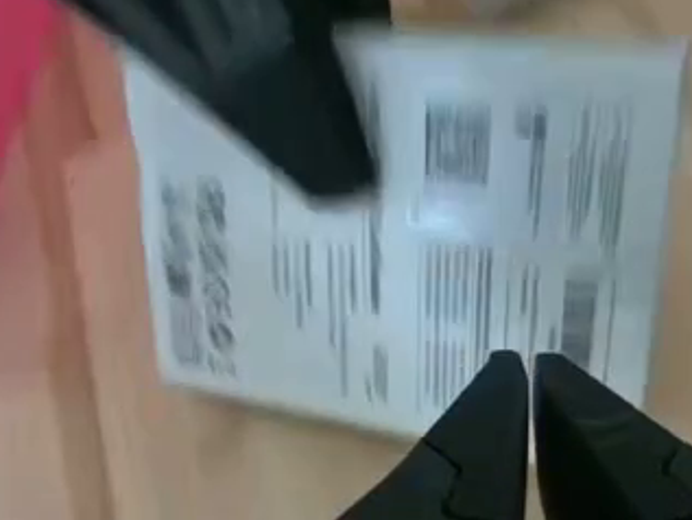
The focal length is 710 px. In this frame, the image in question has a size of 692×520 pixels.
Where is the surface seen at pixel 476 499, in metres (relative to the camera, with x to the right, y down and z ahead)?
(0.012, 0.021, 0.062)

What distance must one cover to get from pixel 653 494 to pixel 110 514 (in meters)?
0.153

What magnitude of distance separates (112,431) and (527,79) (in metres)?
0.138

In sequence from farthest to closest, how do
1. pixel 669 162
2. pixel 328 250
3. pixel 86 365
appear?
pixel 86 365 → pixel 328 250 → pixel 669 162

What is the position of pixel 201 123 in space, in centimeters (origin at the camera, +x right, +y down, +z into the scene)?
(-2.8, -2.7, 14.9)

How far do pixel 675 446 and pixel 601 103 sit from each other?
63 millimetres

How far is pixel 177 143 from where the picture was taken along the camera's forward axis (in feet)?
0.503

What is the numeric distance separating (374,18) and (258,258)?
0.182 feet

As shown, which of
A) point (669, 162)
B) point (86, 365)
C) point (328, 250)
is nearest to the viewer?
point (669, 162)

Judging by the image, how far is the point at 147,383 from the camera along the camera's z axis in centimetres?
19.5

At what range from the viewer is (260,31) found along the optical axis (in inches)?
4.95

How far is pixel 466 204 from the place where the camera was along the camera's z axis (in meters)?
0.128

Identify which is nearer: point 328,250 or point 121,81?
point 328,250

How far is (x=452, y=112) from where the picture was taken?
124 mm

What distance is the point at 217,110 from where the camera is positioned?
137 millimetres

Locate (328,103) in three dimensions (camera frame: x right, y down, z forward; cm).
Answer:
(-0.3, -2.8, 12.9)

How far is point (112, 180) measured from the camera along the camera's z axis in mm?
234

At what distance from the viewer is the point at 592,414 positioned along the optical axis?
0.078 metres

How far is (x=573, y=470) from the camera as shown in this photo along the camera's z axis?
0.077m

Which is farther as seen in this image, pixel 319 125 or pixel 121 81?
pixel 121 81

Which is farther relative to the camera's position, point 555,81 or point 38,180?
point 38,180

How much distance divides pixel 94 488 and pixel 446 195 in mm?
119

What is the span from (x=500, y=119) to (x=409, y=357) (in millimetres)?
53
